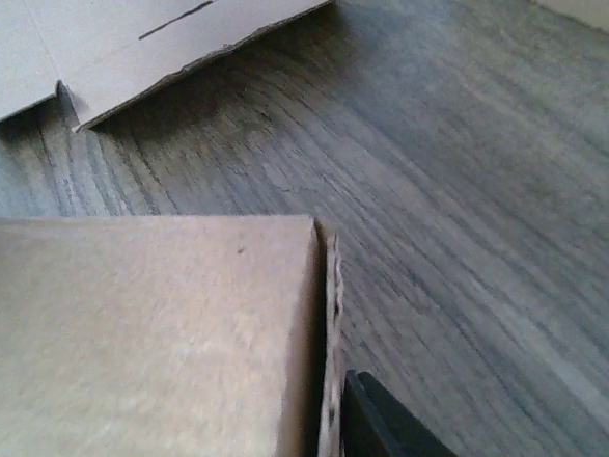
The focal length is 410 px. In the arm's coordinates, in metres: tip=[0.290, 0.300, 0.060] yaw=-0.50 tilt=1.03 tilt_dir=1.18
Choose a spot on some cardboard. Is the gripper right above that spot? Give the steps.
Cardboard: at (154, 355)
Where the gripper would land: (281, 395)
Error right in the image: about -0.008 m
Error up in the image: about -0.007 m, ignoring height (the point only appears above the landing spot because of the viewpoint)
Image right, in the arm's axes = (cos(yaw), sin(yaw)) = (cos(-0.50), sin(-0.50)) = (0.878, -0.479)
Image up, in the arm's axes = (-sin(yaw), cos(yaw)) = (0.479, 0.878)
Move = error right * image right + error up * image up = -0.008 * (0.878, -0.479) + (-0.007) * (0.479, 0.878) = (-0.010, -0.002) m
Goal = tip + move = (0.290, 0.300) + (-0.010, -0.002) = (0.280, 0.298) m
Distance to move = sqrt((-0.010)^2 + (-0.002)^2) = 0.010 m
Lined up (within 0.02 m)? 0.010 < 0.02, so yes
